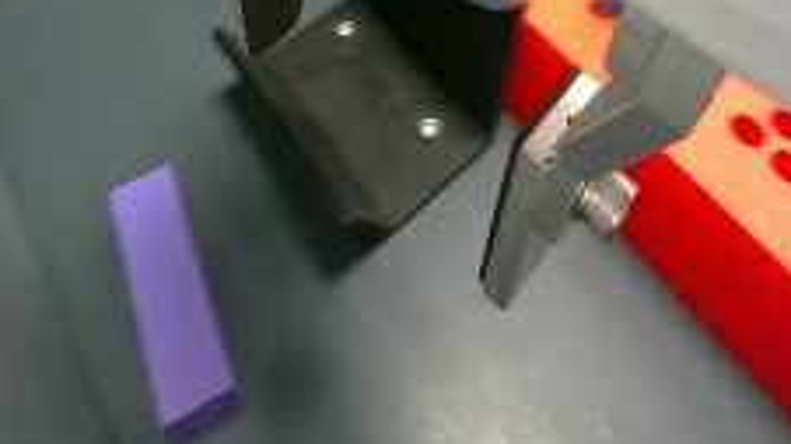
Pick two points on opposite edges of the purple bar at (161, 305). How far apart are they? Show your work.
Physical size ≈ 3.2 cm
Endpoints: (135, 312), (206, 294)
Size in the image = √((206 − 135)² + (312 − 294)²) = 73 px
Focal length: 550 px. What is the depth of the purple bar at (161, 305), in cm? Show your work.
Distance = focal length × physical size ÷ size in the image = 550 × 3.2 ÷ 73 = 24.1 cm
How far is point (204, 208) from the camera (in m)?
0.291
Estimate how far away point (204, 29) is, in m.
0.348
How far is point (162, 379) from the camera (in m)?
0.229
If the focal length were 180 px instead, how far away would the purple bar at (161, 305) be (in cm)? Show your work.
Distance = focal length × physical size ÷ size in the image = 180 × 3.2 ÷ 73 = 7.9 cm
